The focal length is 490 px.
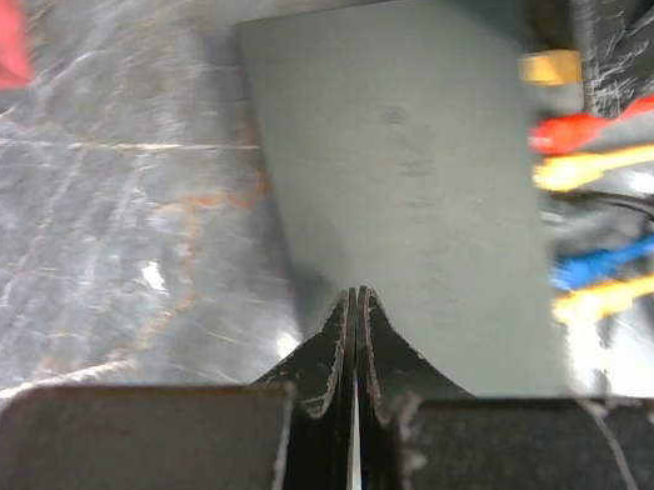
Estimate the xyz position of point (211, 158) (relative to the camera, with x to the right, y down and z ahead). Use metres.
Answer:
(-0.040, -0.031, 0.177)

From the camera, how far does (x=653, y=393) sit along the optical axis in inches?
9.65

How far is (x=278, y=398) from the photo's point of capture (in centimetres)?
3.5

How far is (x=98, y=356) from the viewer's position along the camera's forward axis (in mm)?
181

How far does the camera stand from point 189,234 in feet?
0.59

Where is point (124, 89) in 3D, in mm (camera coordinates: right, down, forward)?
(-67, -52, 167)

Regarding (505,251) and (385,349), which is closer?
(385,349)

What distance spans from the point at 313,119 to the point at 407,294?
0.07m

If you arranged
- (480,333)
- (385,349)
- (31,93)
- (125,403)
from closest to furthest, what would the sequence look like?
(125,403)
(385,349)
(31,93)
(480,333)

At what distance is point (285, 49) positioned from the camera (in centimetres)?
17.0

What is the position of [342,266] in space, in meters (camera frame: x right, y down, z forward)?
(0.006, 0.008, 0.179)

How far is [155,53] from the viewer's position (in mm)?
167

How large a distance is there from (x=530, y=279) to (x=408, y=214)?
0.202 feet

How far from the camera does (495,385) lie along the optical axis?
0.19 meters

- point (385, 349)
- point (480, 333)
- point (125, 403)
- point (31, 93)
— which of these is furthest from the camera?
point (480, 333)

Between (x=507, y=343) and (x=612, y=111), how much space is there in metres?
0.10

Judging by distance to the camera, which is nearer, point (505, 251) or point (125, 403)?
point (125, 403)

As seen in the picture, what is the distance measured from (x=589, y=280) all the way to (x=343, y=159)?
0.13 meters

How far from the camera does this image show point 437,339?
177 millimetres

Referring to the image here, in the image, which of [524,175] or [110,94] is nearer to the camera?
[110,94]

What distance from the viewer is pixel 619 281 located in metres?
0.22

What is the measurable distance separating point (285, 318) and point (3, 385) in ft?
0.32

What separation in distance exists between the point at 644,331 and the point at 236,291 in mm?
202
